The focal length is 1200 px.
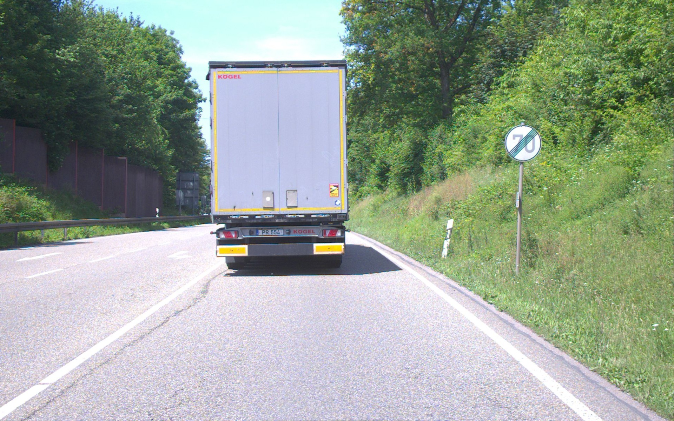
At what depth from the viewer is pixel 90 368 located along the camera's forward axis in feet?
35.0

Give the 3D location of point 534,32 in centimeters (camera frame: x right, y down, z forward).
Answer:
(909, -786, 5468)

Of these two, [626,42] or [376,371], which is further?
[626,42]

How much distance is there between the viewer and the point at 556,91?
124ft

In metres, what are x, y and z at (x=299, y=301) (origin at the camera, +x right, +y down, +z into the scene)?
(-0.51, 1.36, 17.31)

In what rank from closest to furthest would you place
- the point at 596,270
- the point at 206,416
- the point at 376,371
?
the point at 206,416
the point at 376,371
the point at 596,270

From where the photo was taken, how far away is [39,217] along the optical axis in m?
51.2

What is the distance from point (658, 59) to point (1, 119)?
41.5m

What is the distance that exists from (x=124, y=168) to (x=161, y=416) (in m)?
67.8

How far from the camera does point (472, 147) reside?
175ft

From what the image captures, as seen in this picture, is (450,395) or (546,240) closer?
(450,395)

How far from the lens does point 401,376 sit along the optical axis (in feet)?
33.1

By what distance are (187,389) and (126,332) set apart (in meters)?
4.18

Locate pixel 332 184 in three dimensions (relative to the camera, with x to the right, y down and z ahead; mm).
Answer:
(-35, -398, 21729)

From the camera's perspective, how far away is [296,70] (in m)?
21.7

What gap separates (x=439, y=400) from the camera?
29.2 feet

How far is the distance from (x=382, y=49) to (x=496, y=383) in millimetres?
58713

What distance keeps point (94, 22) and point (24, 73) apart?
1046 cm

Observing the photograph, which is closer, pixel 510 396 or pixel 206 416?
pixel 206 416

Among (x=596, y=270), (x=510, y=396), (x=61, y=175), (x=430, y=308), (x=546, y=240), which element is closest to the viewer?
(x=510, y=396)

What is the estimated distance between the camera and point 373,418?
827 centimetres

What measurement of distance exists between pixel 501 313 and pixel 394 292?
367 centimetres

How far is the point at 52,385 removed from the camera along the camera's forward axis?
964 cm
